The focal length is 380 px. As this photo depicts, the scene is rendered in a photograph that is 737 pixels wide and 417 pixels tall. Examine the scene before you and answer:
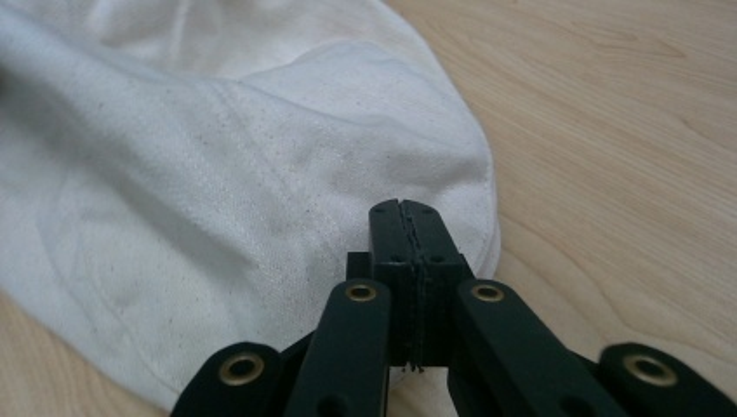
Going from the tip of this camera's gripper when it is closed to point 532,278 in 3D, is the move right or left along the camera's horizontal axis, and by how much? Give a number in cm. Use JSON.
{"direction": "right", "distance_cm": 5.0}

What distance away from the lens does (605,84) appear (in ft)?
0.617

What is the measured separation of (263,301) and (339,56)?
14.5 cm

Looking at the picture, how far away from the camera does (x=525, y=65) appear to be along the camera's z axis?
0.663 feet

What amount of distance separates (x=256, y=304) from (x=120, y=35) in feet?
0.651

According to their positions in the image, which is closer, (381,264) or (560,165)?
(381,264)

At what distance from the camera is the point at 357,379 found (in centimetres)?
5.3

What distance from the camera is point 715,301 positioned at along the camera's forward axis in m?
0.124

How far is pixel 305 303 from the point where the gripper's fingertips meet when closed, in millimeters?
33

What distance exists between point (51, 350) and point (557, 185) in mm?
196

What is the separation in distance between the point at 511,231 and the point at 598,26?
0.511 feet

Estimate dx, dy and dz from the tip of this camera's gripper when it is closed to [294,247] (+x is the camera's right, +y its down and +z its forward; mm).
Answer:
(-32, 4, 6)

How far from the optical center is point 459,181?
14.9cm

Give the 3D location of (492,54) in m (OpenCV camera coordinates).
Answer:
(0.070, -0.087, 0.210)

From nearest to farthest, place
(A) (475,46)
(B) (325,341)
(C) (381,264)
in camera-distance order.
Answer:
1. (B) (325,341)
2. (C) (381,264)
3. (A) (475,46)

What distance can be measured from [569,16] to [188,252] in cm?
24.4

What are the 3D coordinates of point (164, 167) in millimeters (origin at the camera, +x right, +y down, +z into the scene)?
(-73, -15, 136)

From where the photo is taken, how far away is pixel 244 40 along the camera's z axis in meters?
0.222

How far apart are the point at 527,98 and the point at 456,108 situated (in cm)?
3.9

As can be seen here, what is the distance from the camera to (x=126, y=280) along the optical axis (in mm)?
132

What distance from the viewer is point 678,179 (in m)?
0.152

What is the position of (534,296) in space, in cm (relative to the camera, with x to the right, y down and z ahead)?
(5.8, 3.0, 13.0)

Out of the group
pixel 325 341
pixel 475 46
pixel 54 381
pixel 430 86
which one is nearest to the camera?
pixel 325 341

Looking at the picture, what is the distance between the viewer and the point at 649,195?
14.9 centimetres

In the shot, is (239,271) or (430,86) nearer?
(239,271)

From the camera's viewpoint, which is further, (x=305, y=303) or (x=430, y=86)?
(x=430, y=86)

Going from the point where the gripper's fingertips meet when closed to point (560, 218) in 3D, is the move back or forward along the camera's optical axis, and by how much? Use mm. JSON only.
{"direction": "forward", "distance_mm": 35}
